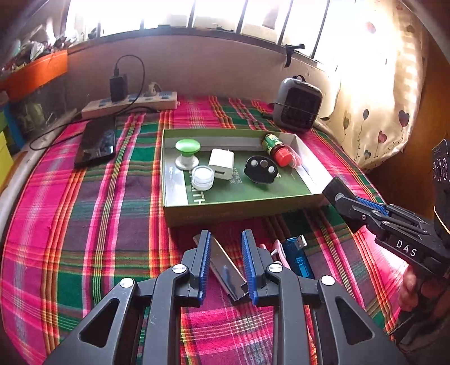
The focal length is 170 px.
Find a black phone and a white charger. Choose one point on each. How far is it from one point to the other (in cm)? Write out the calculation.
Black phone: at (97, 145), depth ~ 22.7 cm
White charger: at (221, 160), depth ~ 22.7 cm
Difference across the image ~ 21.3 cm
Depth difference = 22.7 - 22.7 = 0.0 cm
Distance = sqrt(difference across the image**2 + depth difference**2) = sqrt(21.3**2 + 0.0**2) = 21.3 cm
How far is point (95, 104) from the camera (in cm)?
31.2
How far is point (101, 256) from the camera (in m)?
0.133
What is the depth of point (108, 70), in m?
0.321
